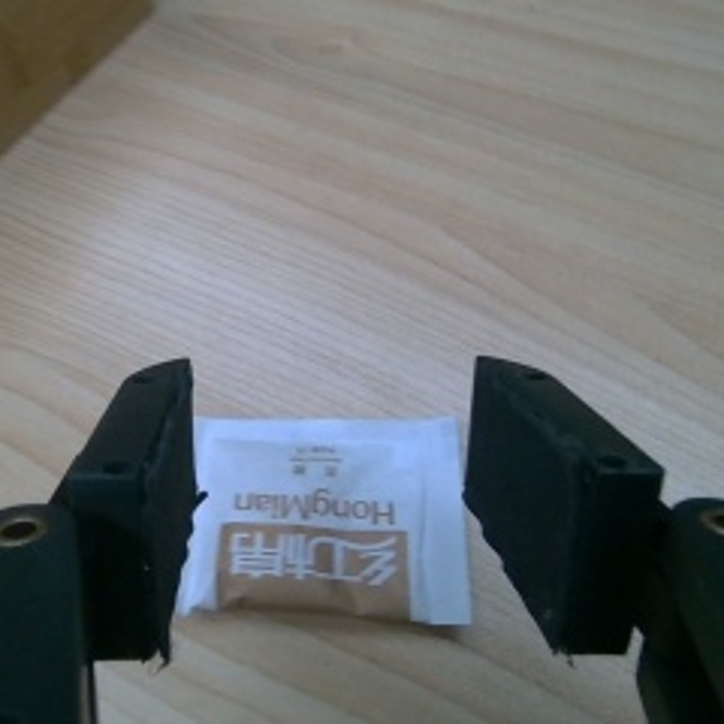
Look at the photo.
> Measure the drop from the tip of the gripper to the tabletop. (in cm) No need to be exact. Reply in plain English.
To bring its tips level with the tabletop, the hand must descend 6 cm.
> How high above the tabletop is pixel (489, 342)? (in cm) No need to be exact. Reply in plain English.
Relative to the tabletop, the height of pixel (489, 342) is 0 cm.
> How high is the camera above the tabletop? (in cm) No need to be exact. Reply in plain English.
The lens's height over the tabletop is 16 cm.
